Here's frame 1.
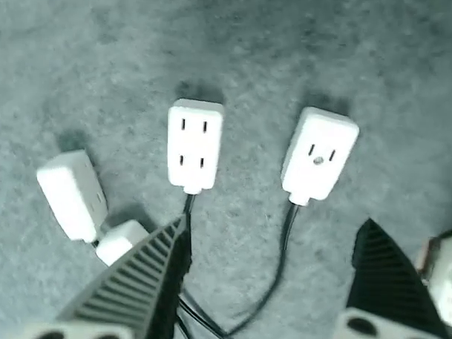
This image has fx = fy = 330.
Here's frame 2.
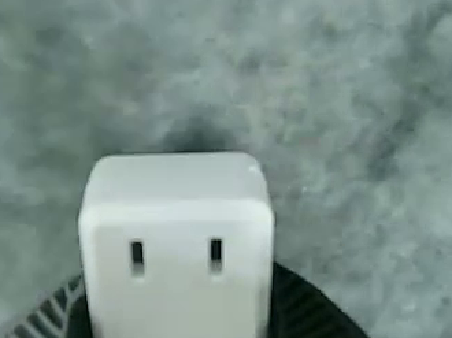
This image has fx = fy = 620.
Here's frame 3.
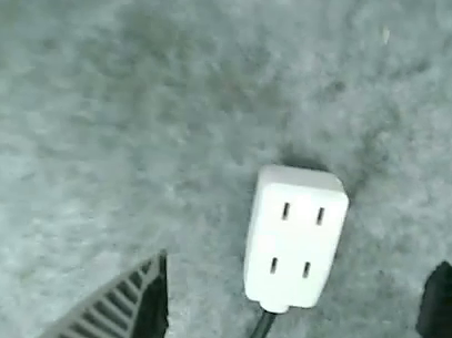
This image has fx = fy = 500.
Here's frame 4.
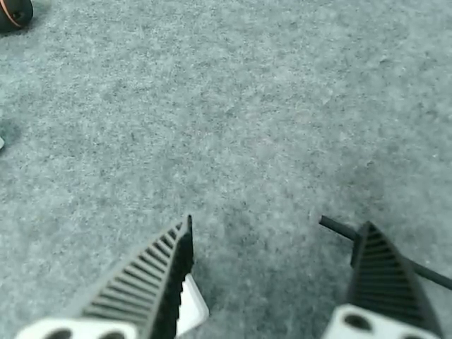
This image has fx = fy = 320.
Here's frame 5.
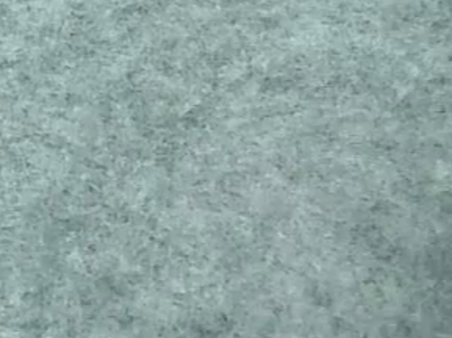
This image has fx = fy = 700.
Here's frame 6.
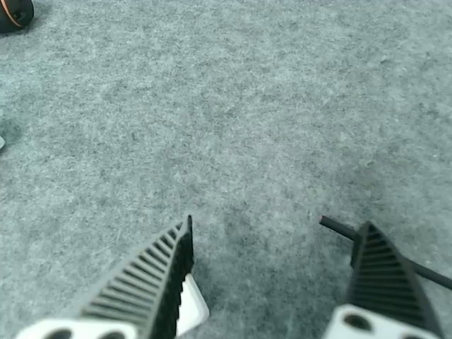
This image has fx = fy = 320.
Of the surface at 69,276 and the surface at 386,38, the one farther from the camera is the surface at 386,38.
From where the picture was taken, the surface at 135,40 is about 23.6 cm away.
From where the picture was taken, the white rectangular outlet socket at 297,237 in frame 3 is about 17.3 cm away.
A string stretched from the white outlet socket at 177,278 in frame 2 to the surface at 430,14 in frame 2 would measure 6.7 cm.
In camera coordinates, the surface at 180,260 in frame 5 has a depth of 18.4 cm.
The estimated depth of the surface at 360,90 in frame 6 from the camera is 20.9 cm.
